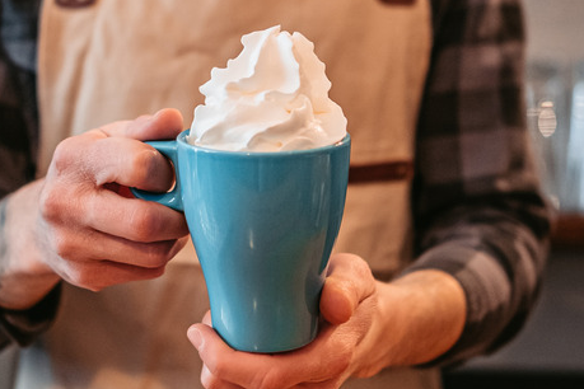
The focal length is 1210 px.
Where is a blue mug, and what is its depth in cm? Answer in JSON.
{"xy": [258, 235], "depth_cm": 62.9}
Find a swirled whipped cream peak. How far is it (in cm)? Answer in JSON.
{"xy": [269, 98], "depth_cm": 64.0}
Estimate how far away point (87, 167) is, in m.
0.683
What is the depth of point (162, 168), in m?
0.657
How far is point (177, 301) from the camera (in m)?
0.960
